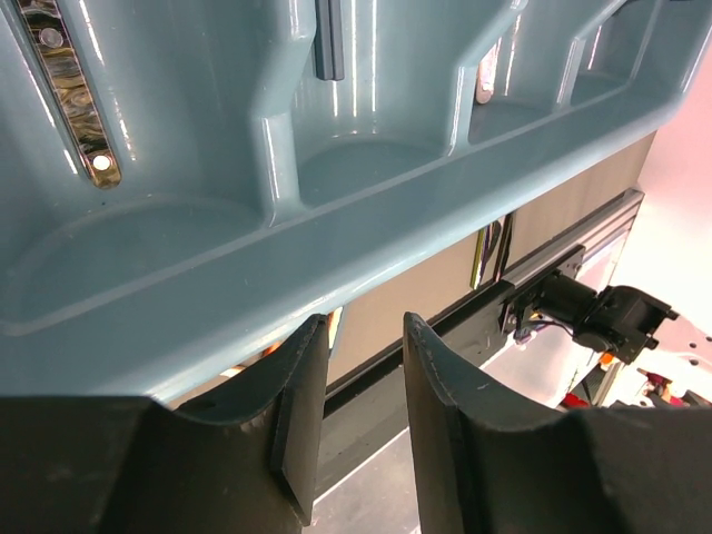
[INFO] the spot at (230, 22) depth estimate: 5.9 inches
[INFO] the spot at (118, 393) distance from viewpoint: 5.4 inches
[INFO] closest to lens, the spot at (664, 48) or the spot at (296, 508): The spot at (296, 508)
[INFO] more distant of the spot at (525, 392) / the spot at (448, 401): The spot at (525, 392)
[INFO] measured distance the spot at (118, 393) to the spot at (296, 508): 3.4 inches
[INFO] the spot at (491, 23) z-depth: 8.1 inches
